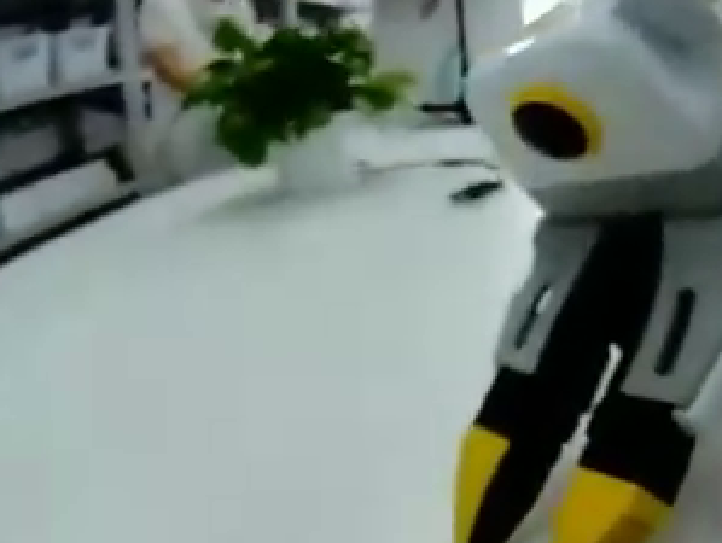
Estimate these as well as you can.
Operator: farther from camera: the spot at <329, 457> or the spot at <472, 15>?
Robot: The spot at <472, 15>
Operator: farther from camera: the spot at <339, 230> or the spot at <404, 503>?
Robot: The spot at <339, 230>
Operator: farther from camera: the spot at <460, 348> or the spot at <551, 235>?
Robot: The spot at <460, 348>
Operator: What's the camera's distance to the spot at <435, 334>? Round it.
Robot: Around 31 centimeters
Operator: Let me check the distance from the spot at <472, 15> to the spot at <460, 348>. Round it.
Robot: Around 545 centimeters
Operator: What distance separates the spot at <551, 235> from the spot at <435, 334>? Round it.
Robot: Around 14 centimeters
